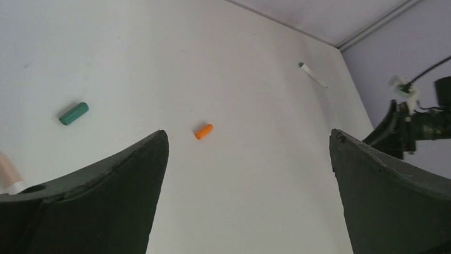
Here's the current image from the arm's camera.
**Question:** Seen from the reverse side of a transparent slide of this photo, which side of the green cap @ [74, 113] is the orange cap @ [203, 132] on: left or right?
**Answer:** Left.

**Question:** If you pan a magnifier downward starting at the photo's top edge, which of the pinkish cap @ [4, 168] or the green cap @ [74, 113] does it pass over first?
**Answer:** The green cap.

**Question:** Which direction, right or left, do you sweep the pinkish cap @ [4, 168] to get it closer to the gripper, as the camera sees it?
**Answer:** Right.

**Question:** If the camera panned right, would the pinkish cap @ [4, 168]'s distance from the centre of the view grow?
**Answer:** Yes.

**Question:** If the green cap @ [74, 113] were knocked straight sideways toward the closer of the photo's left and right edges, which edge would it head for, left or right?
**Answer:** Left.

